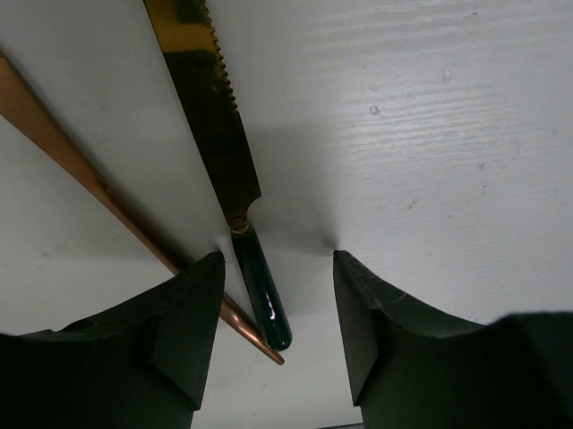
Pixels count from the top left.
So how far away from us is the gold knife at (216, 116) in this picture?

10.9 cm

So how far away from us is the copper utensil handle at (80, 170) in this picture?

11.7 cm

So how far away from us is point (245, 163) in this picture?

12.1 cm

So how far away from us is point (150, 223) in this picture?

13.5 cm

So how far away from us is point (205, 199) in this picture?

13.0 cm

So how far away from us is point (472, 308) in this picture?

19.0 cm

